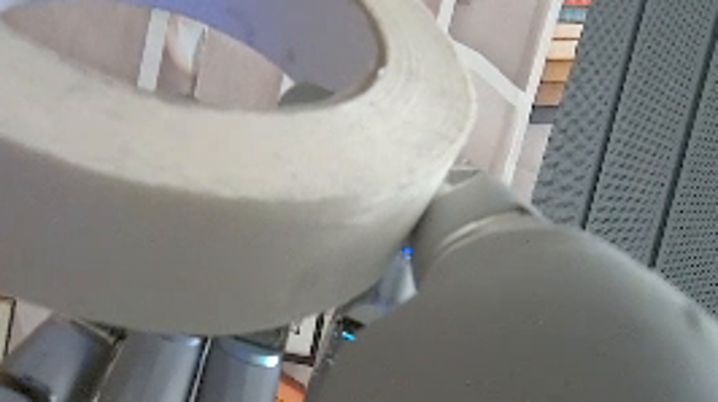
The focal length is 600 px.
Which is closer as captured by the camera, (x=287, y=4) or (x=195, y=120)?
(x=195, y=120)

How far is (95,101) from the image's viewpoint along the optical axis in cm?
7.3

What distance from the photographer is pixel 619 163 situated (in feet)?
5.296

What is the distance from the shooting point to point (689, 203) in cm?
143.6

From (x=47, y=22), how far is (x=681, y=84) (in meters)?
1.421

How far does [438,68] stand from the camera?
0.121 metres

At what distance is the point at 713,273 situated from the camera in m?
1.332

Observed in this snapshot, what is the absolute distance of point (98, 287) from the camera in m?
0.073

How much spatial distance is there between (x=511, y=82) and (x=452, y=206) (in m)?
0.714

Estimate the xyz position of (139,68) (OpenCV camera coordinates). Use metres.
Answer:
(-0.206, -0.111, 0.557)

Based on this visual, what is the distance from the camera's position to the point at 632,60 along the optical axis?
5.544 feet

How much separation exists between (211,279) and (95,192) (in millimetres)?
18

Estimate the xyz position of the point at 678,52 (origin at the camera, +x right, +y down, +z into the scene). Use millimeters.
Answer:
(696, -285, 1593)

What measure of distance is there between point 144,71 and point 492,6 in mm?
406

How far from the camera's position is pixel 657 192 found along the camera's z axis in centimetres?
150.4

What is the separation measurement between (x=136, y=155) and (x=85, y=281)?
1.7 cm

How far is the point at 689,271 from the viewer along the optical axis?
1.377m

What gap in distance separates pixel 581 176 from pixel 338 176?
5.537 feet

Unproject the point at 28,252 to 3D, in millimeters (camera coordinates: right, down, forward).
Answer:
(-42, 6, 70)
